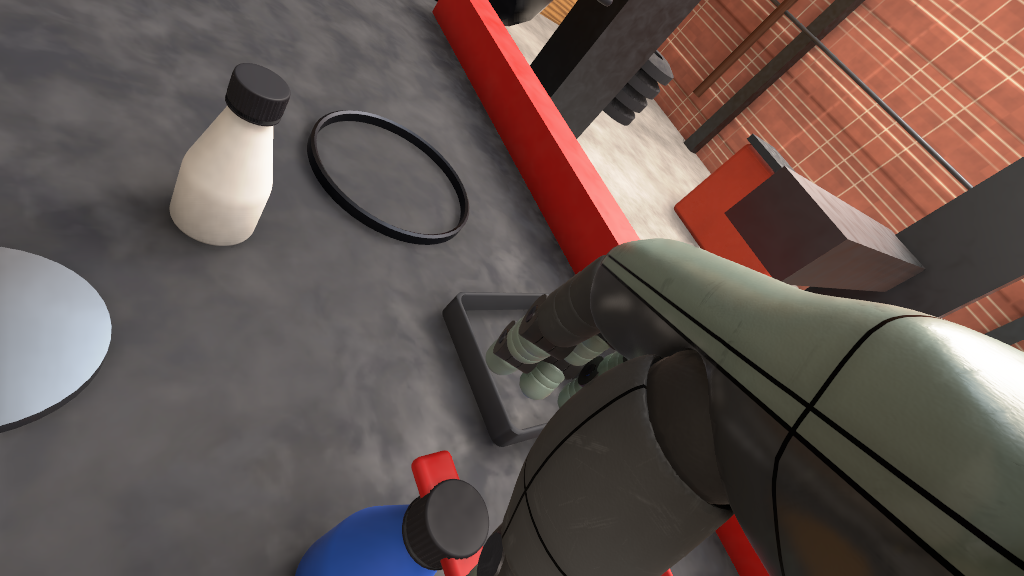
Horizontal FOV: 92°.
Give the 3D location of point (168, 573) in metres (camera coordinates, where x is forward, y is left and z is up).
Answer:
(0.225, 0.157, -0.130)

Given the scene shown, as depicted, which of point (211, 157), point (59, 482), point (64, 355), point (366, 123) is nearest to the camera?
point (59, 482)

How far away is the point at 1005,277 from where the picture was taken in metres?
1.126

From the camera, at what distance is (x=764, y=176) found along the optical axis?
3.331 metres

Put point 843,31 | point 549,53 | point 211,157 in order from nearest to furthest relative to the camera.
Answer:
point 211,157 < point 549,53 < point 843,31

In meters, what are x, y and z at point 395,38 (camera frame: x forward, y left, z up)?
(0.691, 0.163, 0.350)

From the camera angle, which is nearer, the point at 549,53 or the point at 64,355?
the point at 64,355

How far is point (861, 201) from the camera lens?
14.555ft

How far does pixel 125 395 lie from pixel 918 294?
5.135 ft

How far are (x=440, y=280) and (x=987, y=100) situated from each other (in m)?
5.312

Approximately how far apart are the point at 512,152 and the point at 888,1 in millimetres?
5433

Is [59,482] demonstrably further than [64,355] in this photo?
No

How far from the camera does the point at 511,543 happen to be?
0.342ft

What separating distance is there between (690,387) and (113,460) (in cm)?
27.6

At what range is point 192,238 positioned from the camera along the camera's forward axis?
328 mm

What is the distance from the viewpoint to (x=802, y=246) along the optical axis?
0.663 metres

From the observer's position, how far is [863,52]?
444.7 centimetres

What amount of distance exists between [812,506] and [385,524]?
0.191m

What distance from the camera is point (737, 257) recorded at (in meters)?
3.447

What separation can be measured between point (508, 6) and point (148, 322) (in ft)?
3.961

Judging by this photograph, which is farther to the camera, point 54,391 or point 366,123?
point 366,123

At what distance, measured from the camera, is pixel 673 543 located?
8.8cm

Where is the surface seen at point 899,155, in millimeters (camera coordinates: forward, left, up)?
(4249, -3343, 1143)
